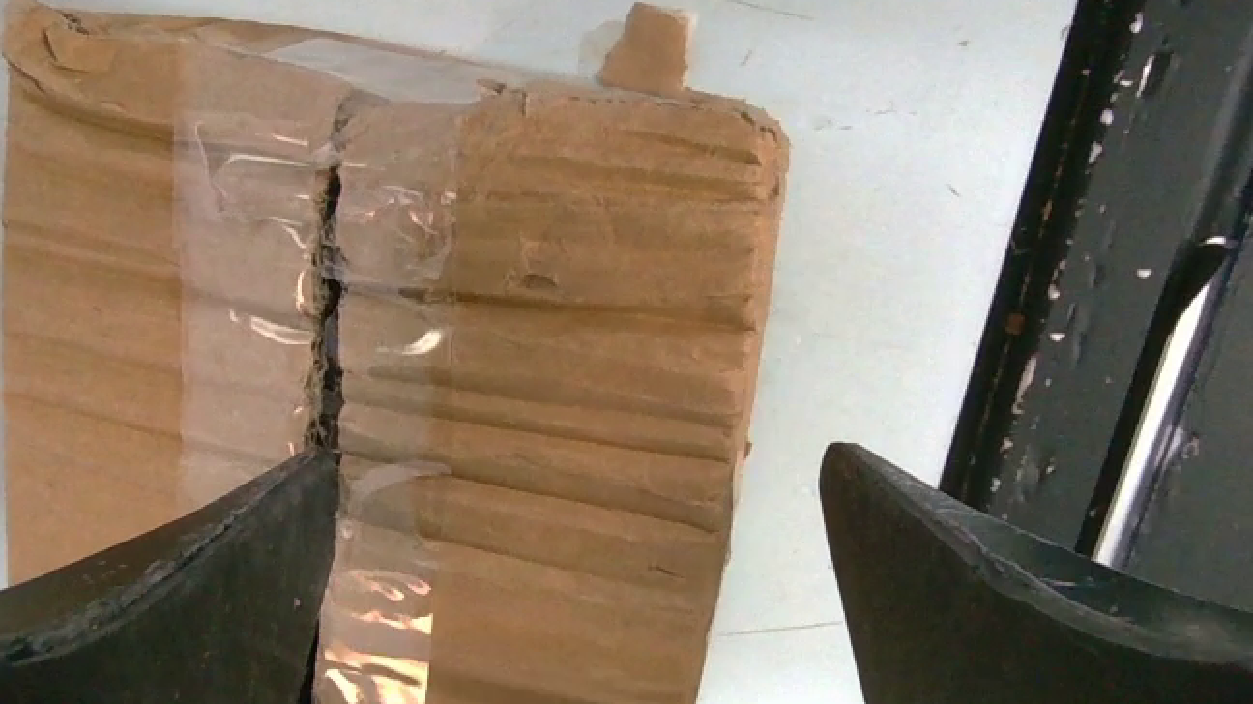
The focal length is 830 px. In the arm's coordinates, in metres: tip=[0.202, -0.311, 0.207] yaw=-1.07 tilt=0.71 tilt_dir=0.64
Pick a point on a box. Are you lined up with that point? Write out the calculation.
Box: at (544, 339)
Going straight down, the gripper lands at: (642, 315)
Offset right in the picture ≈ -0.007 m
Offset up in the picture ≈ 0.020 m (as if seen from straight overhead; perspective puts the point's pixel below the landing spot)
Picture right, in the arm's axes = (cos(yaw), sin(yaw)) = (cos(-1.07), sin(-1.07)) = (0.480, -0.877)
Picture up, in the arm's axes = (-sin(yaw), cos(yaw)) = (0.877, 0.480)
Move = offset right * picture right + offset up * picture up = -0.007 * (0.480, -0.877) + 0.020 * (0.877, 0.480) = (0.014, 0.016) m
Goal = tip + move = (0.202, -0.311) + (0.014, 0.016) = (0.216, -0.295) m
Distance to move = sqrt(0.014^2 + 0.016^2) = 0.021 m
Lined up (within 0.02 m)? 0.021 >= 0.02, so no
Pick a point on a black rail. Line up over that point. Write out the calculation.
Black rail: at (1122, 242)
Going straight down, the gripper lands at: (642, 315)
Offset right in the picture ≈ 0.183 m
Offset up in the picture ≈ 0.031 m
Picture right, in the arm's axes = (cos(yaw), sin(yaw)) = (cos(-1.07), sin(-1.07)) = (0.480, -0.877)
Picture up, in the arm's axes = (-sin(yaw), cos(yaw)) = (0.877, 0.480)
Move = offset right * picture right + offset up * picture up = 0.183 * (0.480, -0.877) + 0.031 * (0.877, 0.480) = (0.115, -0.146) m
Goal = tip + move = (0.202, -0.311) + (0.115, -0.146) = (0.317, -0.457) m
Distance to move = sqrt(0.115^2 + (-0.146)^2) = 0.186 m
Lined up before the move (within 0.02 m)? 0.186 >= 0.02, so no
